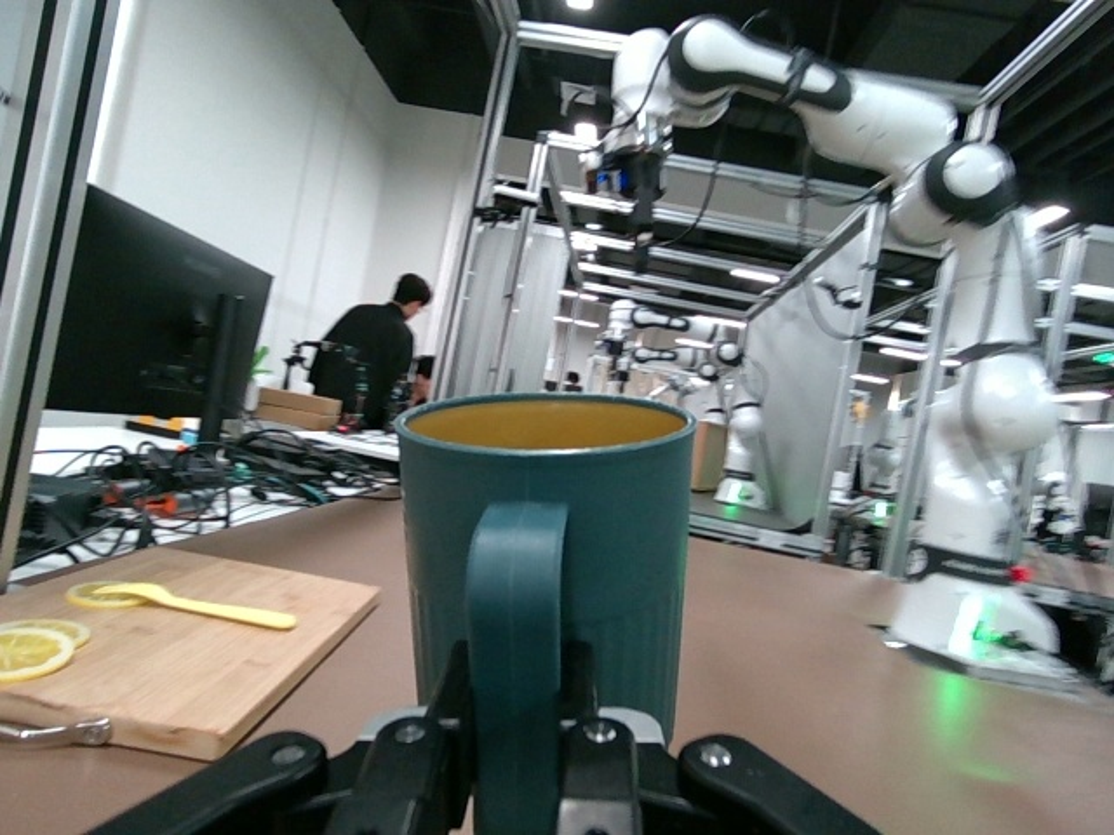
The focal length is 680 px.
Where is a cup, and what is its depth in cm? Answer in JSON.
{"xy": [547, 500], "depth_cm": 14.8}
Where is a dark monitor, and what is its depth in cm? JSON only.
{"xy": [164, 312], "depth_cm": 108.0}
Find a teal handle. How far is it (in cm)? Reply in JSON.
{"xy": [512, 590], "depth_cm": 13.3}
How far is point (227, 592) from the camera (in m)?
0.60
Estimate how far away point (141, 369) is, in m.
1.06
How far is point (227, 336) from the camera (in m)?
1.17
